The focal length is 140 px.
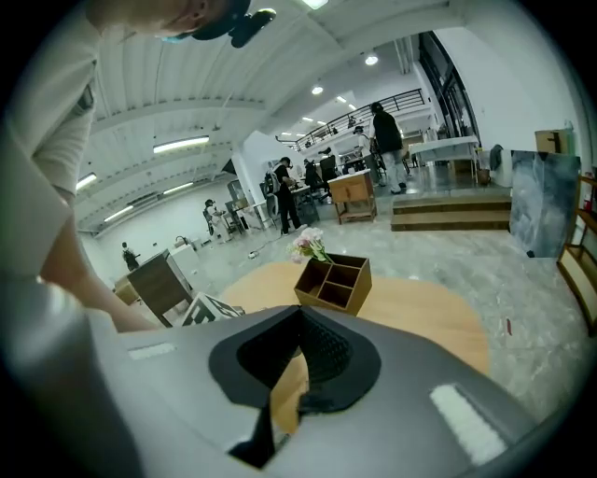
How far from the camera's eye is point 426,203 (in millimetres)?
1383

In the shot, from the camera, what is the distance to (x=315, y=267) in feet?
1.608

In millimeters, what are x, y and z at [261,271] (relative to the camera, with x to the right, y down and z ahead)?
(-224, 190, 764)

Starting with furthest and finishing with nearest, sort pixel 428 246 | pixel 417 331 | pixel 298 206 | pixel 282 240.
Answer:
pixel 298 206 > pixel 282 240 > pixel 428 246 > pixel 417 331

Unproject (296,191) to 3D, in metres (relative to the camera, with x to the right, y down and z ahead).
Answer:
(-0.099, -0.847, 2.553)

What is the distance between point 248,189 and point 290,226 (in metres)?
2.020

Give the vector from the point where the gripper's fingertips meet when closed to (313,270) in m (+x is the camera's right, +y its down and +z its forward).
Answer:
(0.052, 0.067, 0.396)

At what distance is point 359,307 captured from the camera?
0.358 meters

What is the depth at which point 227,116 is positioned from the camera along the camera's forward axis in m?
2.105

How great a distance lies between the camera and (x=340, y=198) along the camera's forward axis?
201.2 cm

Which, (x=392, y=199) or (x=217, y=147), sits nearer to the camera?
(x=392, y=199)

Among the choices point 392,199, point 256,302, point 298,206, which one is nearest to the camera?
point 256,302

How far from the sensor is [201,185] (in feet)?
14.482

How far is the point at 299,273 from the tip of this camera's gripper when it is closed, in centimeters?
52.6

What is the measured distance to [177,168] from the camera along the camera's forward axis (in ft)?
10.284

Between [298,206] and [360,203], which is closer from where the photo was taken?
[360,203]

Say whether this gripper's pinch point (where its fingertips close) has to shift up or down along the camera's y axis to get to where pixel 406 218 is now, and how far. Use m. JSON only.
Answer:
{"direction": "up", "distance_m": 0.270}

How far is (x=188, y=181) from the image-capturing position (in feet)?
12.933

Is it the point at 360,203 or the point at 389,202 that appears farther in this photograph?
the point at 360,203

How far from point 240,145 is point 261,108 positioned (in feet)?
4.642

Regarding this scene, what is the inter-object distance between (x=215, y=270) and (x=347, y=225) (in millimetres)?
2381

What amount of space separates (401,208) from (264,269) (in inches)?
70.18

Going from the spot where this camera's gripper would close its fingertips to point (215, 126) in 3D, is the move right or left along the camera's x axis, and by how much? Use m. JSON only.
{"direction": "left", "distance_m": 1.534}

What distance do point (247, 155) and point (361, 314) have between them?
14.276 feet

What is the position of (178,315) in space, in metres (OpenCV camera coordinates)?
(-1.522, 0.965, 1.285)

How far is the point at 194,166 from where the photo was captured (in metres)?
3.621

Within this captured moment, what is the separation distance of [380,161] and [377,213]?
1.470 m
